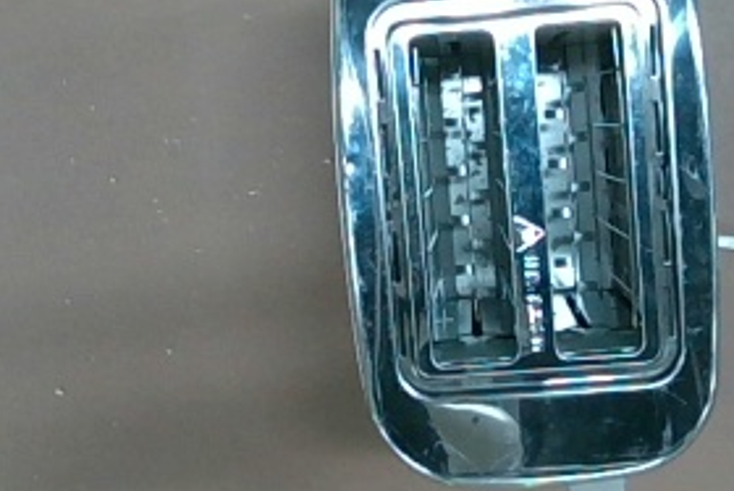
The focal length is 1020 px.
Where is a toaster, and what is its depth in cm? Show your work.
Location: (522, 208)
Edge pixels: (341, 201), (712, 175)
Apparent size = sqrt((712 - 341)^2 + (201 - 175)^2) = 372 px
Real size: about 15.2 cm
Distance = focal length * real size / apparent size = 1020 * 15.2 / 372 = 41.7 cm
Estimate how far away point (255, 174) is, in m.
0.603
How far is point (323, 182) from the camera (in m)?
0.602
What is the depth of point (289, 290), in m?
0.607
